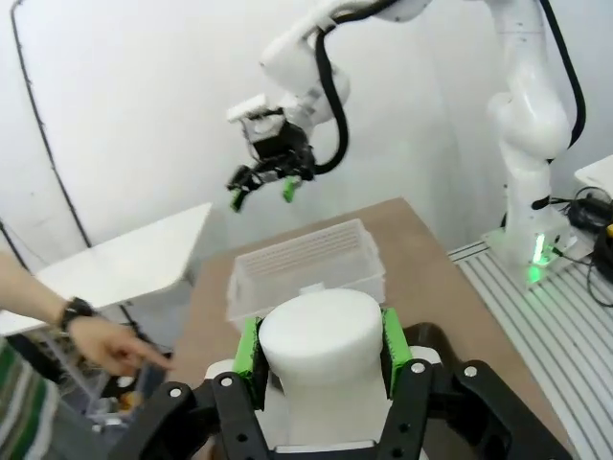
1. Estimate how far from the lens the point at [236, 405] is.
The point at [236, 405] sits 9.3 centimeters from the camera.
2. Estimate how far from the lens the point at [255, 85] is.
The point at [255, 85] sits 125.6 centimeters from the camera.
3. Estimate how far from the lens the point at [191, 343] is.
The point at [191, 343] sits 65.9 centimeters from the camera.
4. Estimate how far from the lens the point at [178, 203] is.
The point at [178, 203] sits 147.1 centimeters from the camera.
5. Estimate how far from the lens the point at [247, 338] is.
The point at [247, 338] sits 13.1 centimeters from the camera.
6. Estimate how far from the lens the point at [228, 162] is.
The point at [228, 162] sits 139.8 centimeters from the camera.
